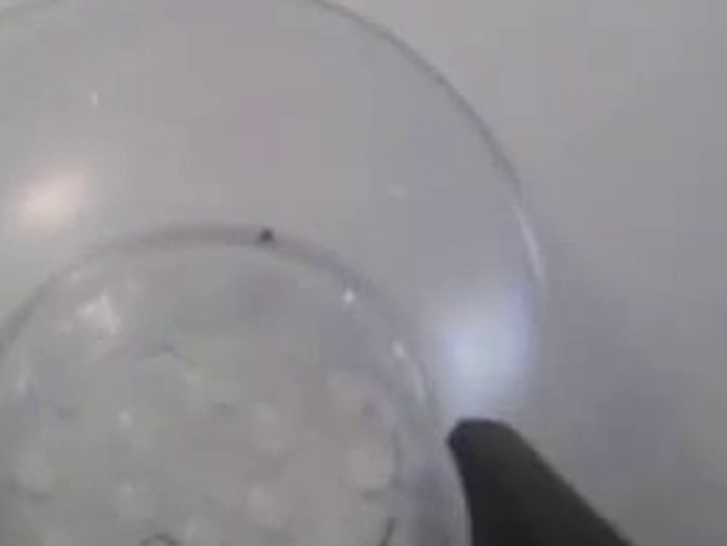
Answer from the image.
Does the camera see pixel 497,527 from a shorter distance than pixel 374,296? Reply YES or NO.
YES

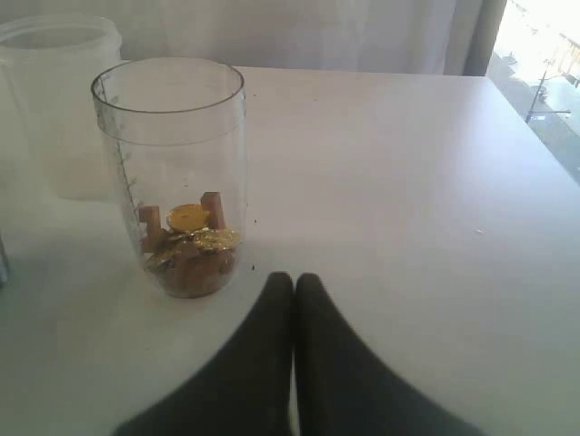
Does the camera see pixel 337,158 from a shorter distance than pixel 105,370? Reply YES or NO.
NO

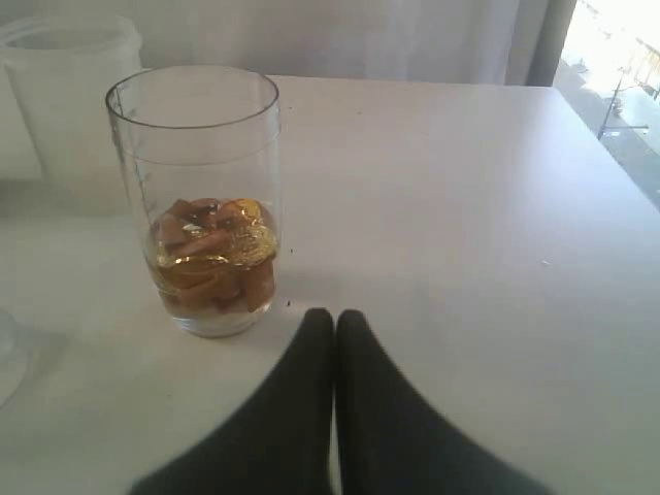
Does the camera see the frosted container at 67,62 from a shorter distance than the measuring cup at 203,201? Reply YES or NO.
NO

